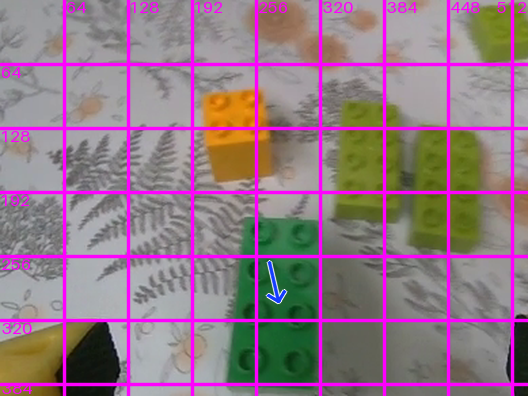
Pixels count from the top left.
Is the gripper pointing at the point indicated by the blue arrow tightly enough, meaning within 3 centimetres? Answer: No
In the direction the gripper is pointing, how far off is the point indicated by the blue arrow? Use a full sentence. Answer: Projected onto the approach axis, the distance from the fingertips to the point indicated by the blue arrow comes to 8.3 centimetres.
